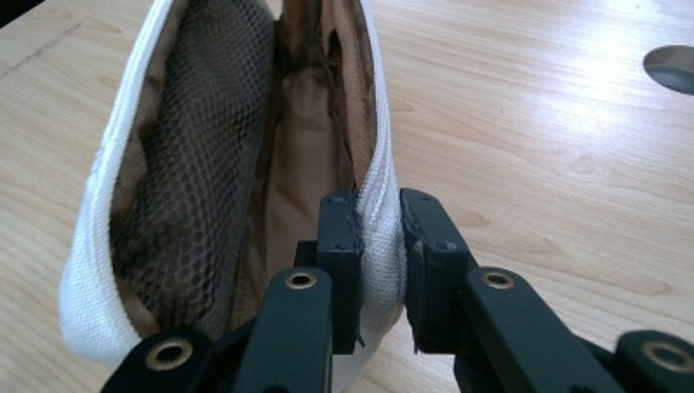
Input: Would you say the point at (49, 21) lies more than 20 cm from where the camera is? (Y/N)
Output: Y
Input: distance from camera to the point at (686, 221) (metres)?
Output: 0.188 m
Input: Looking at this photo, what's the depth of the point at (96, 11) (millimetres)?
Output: 361 mm
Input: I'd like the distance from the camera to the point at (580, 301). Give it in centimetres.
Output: 17.2 cm
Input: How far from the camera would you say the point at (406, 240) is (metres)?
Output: 0.089 m
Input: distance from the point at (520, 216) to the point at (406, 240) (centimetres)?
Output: 13.4 cm
